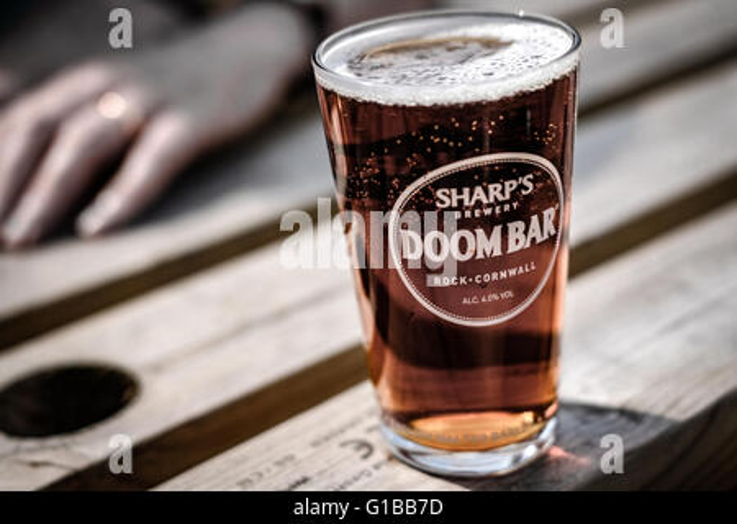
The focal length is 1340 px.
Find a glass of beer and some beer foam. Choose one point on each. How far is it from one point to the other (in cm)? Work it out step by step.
Glass of beer: pixel (457, 225), depth ~ 43.2 cm
Beer foam: pixel (446, 59), depth ~ 46.8 cm
Difference across the image ~ 5.9 cm
Depth difference = 46.8 - 43.2 = 3.6 cm
Straight-line distance = sqrt(difference across the image**2 + depth difference**2) = sqrt(5.9**2 + 3.6**2) = 6.9 cm
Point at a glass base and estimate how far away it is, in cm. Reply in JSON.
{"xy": [470, 459], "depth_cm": 46.5}
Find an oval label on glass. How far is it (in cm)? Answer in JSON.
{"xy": [479, 236], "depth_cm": 43.3}
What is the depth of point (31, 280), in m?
0.609
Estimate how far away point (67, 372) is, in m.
0.541
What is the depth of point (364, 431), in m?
0.492
